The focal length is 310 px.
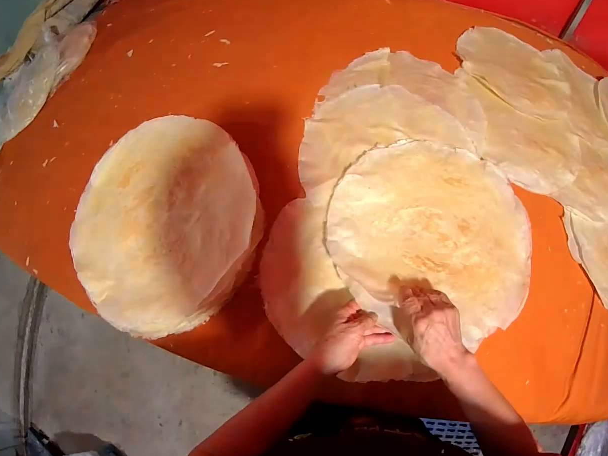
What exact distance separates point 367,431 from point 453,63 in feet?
2.68

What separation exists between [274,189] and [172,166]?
7.73 inches

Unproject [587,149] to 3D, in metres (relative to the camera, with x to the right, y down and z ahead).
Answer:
(0.746, -0.220, 0.535)

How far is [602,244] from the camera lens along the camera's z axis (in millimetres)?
455

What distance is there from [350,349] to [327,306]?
107mm

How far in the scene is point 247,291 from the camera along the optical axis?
463 mm

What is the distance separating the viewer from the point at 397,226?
0.49 meters

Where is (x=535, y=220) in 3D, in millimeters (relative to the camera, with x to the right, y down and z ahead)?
(463, -19, 490)

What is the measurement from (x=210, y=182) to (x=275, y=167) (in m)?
0.12

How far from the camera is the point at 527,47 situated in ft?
2.19

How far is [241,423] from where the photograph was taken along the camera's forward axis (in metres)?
0.28

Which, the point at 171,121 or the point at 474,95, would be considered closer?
the point at 171,121

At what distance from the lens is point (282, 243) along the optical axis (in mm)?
487

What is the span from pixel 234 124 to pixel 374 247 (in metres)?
0.38

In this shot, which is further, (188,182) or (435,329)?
(188,182)

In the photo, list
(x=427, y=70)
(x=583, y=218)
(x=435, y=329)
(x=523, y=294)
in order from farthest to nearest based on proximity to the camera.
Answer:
(x=427, y=70)
(x=583, y=218)
(x=523, y=294)
(x=435, y=329)

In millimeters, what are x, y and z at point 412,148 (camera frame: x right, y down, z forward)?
(204, -152, 545)

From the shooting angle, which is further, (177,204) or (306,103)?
(306,103)

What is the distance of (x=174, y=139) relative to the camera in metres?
0.53

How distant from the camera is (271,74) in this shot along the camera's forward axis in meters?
0.65

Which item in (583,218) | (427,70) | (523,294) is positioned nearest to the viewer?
(523,294)

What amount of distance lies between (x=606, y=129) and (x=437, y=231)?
31.39 inches

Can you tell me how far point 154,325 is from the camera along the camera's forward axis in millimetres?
406
